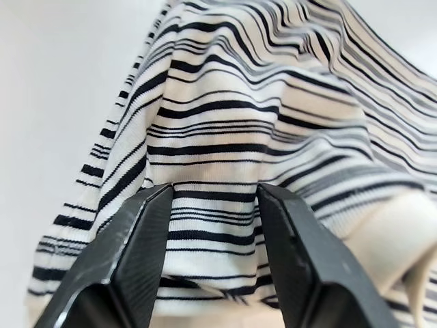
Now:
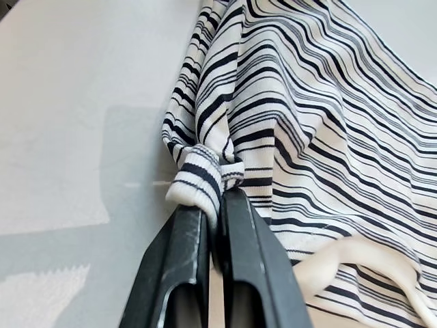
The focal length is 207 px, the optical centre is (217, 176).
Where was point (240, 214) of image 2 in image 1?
on the gripper
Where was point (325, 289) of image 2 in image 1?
out of view
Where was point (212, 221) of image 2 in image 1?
moved
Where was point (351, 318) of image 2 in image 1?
out of view
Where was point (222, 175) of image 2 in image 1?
moved
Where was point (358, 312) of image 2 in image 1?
out of view
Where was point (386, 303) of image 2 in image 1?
out of view
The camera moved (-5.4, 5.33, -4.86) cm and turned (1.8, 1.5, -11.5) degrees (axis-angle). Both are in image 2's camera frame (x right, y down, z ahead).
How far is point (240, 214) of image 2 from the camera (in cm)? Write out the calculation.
Same point in image 1: it moves with the camera, so can't triangulate
Depth by eye ≈ 6.8 cm
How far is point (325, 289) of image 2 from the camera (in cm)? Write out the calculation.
Same point in image 1: out of view, so can't triangulate
Depth by eye ≈ 12.6 cm
